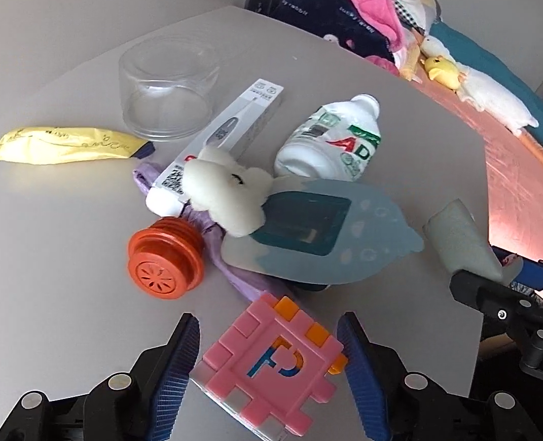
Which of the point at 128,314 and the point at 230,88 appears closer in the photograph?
the point at 128,314

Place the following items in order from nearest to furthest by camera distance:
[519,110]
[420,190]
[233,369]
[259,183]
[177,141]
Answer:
[233,369]
[259,183]
[177,141]
[420,190]
[519,110]

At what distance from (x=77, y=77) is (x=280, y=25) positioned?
331 mm

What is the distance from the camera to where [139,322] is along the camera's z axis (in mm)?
163

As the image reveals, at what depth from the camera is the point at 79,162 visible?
213 mm

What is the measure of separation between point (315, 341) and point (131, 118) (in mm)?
223

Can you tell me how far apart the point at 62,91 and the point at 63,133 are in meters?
0.117

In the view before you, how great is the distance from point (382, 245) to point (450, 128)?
0.356 m

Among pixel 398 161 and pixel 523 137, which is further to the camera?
pixel 523 137

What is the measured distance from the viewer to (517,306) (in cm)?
11.5

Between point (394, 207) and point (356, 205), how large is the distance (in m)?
0.022

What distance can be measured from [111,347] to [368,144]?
24.2cm

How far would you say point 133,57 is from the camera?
208mm

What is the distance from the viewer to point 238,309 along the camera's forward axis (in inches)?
7.17

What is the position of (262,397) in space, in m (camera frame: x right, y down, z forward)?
(-0.003, 0.051, 0.081)

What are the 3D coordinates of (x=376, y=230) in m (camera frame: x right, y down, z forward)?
(0.054, 0.004, 0.156)

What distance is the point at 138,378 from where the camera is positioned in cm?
7.4

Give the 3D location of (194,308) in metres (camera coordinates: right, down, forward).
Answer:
(-0.045, 0.052, 0.176)

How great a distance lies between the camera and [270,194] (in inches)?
7.72

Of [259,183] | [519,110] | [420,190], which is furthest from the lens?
[519,110]

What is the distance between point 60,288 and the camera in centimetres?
16.0

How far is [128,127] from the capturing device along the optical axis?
0.797ft

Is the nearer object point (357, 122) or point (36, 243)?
point (36, 243)
